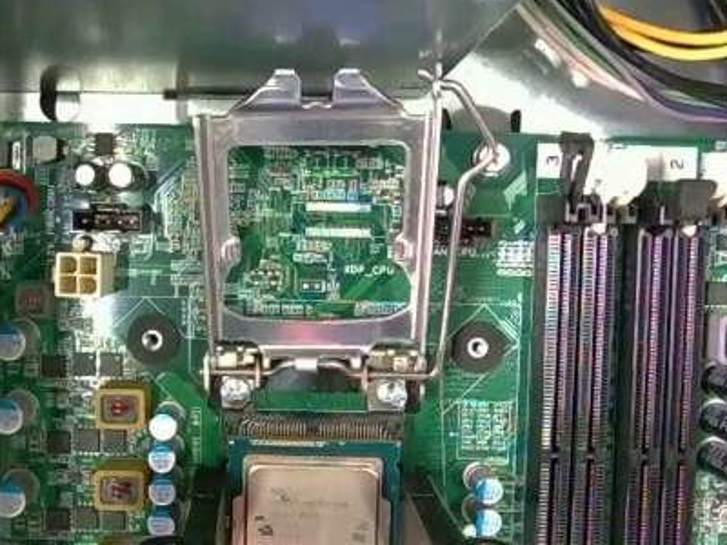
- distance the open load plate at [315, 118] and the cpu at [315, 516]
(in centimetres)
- That's roughly 8.4 cm.
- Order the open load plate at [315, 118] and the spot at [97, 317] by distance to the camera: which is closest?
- The open load plate at [315, 118] is closer to the camera.
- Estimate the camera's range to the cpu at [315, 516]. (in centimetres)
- Close to 15.6 cm.
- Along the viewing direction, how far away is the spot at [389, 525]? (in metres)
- I'd say 0.159 m.
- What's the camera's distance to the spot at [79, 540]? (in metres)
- Its depth is about 0.163 m.
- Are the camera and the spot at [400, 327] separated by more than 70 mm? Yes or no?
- yes
